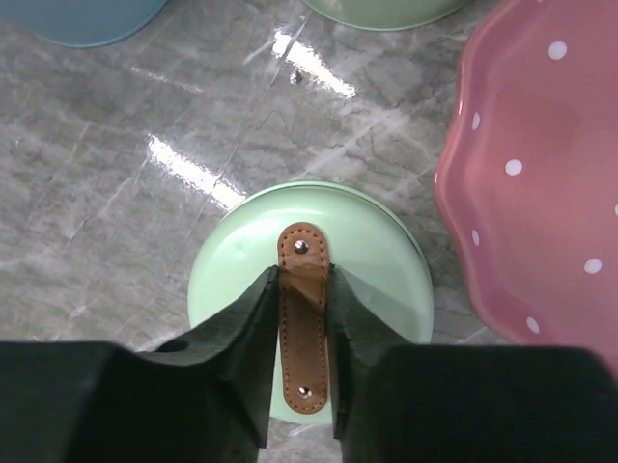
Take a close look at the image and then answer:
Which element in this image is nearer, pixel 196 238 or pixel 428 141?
pixel 428 141

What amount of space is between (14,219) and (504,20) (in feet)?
0.78

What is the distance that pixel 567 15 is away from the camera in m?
0.14

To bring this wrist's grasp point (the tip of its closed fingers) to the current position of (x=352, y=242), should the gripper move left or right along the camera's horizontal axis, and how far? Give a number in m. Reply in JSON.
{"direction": "right", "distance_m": 0.020}

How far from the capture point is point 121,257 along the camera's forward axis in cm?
18.8

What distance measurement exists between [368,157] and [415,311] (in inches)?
2.64

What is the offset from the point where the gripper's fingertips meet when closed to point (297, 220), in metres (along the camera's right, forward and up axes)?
(-0.002, 0.000, 0.022)

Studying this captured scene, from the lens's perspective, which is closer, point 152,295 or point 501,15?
point 501,15

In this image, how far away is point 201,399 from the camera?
0.05 m

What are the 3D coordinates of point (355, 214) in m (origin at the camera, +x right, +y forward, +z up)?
(0.015, 0.149, 0.006)

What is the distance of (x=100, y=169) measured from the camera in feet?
0.59

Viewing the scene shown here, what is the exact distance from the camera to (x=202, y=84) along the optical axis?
16.7 centimetres

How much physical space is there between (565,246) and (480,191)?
0.135 ft

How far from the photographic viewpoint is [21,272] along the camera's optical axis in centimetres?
19.8

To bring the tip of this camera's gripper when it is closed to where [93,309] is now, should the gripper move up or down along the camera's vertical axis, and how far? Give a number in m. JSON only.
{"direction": "down", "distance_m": 0.023}

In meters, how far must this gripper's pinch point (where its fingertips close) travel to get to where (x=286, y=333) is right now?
0.02

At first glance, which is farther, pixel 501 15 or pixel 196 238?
pixel 196 238

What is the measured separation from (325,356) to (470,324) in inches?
2.75

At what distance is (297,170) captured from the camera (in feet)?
0.55

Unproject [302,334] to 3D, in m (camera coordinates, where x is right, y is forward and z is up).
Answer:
(-0.005, 0.150, -0.041)

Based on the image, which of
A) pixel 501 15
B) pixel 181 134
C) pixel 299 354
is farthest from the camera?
pixel 181 134

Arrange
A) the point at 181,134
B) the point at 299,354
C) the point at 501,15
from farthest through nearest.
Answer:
the point at 181,134 > the point at 299,354 > the point at 501,15

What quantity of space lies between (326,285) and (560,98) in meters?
0.11

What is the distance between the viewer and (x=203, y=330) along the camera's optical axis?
0.283 ft

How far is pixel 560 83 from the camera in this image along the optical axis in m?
0.14

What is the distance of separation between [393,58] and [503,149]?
0.06 m

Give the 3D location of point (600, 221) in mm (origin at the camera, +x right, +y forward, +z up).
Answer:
(112, 148, 3)
